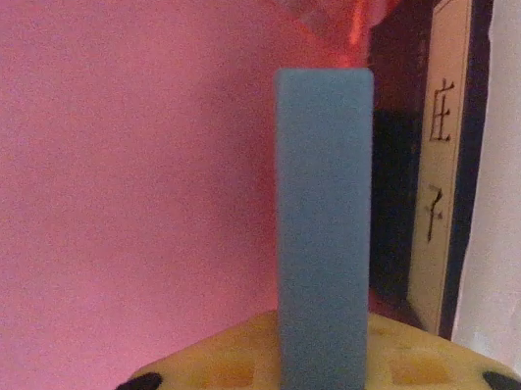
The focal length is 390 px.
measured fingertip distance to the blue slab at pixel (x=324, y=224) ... 4.7 cm
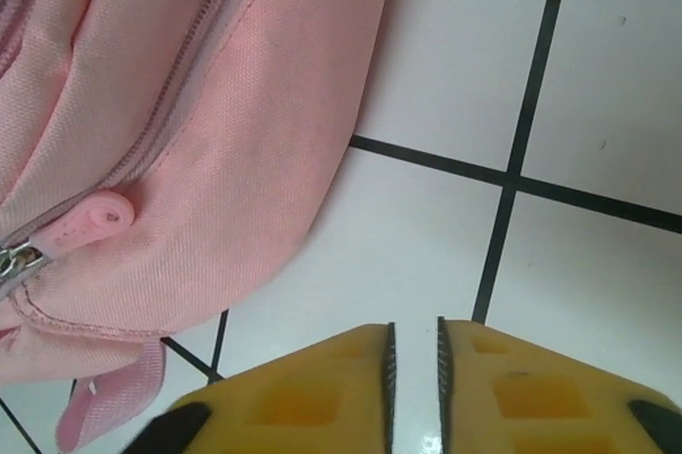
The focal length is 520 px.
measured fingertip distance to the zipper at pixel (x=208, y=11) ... 9.6 cm
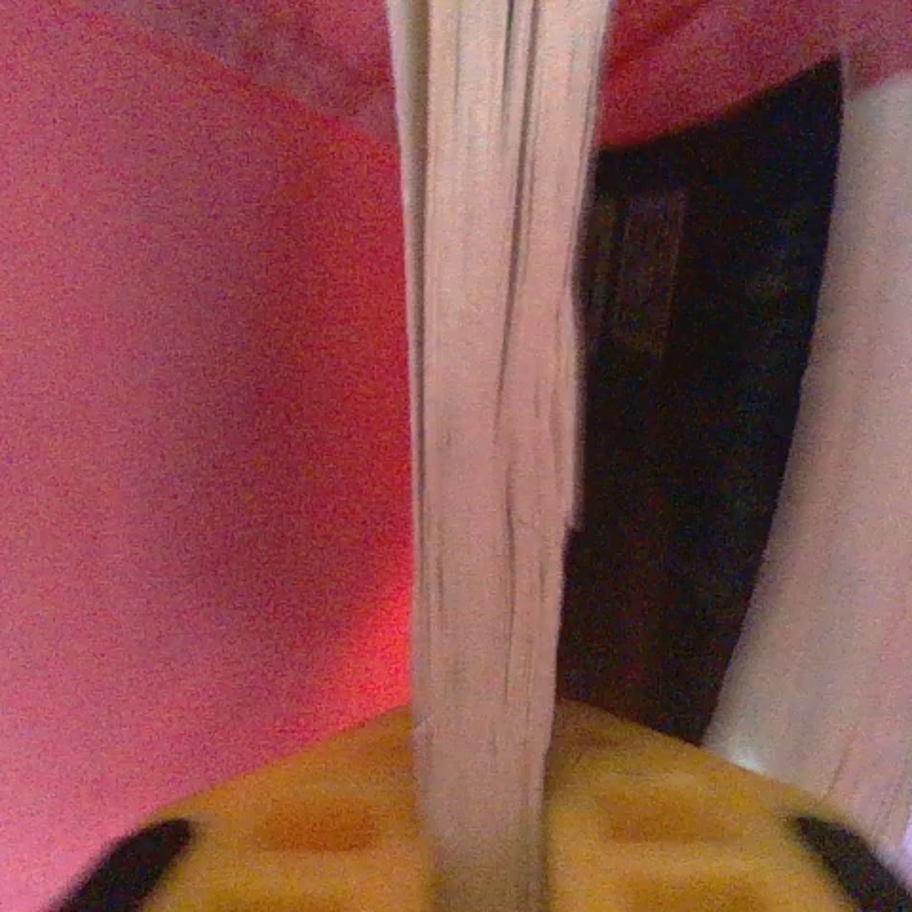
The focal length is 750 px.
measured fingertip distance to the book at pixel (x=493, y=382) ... 5.1 cm
